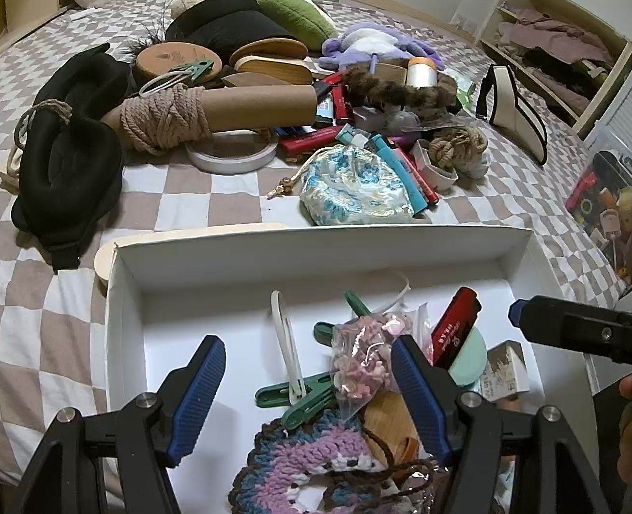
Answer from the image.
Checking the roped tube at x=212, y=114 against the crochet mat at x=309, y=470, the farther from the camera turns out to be the roped tube.
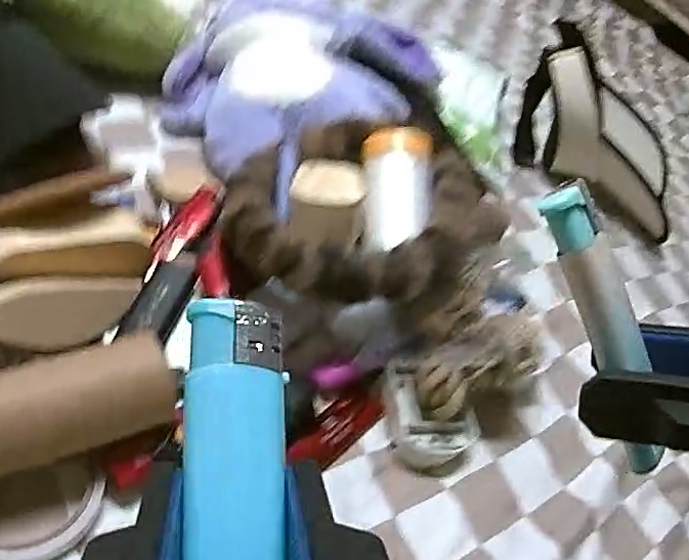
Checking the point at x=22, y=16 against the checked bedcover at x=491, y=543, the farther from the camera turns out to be the point at x=22, y=16.
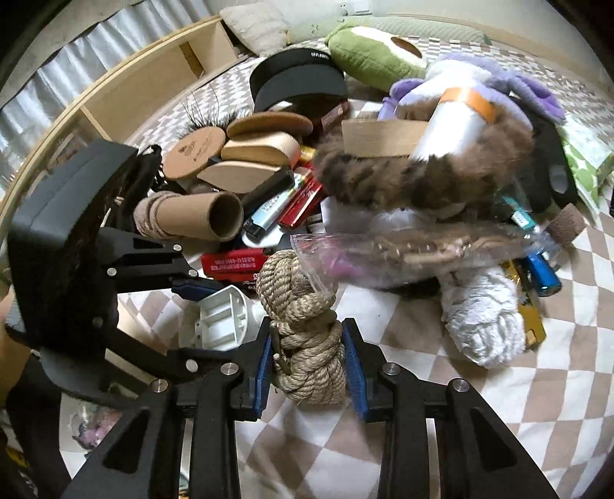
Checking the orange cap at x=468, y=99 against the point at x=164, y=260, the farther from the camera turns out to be the point at x=164, y=260.
